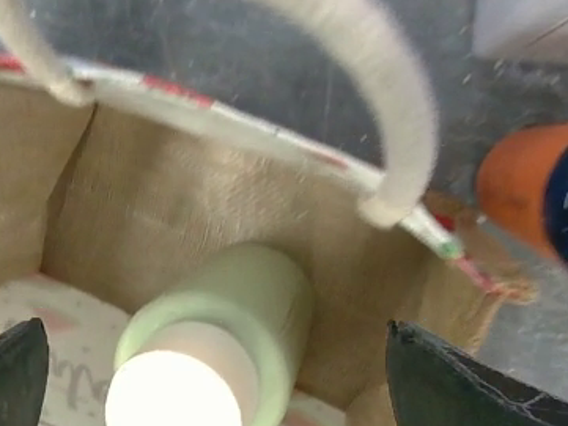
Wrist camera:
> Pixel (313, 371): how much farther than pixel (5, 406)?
228 millimetres
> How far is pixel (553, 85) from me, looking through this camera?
316 millimetres
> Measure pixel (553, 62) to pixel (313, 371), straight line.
195 millimetres
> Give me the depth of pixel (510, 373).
330 millimetres
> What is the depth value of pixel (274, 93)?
331 millimetres
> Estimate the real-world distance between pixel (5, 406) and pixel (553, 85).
290 millimetres
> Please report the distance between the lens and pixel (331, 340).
339 millimetres
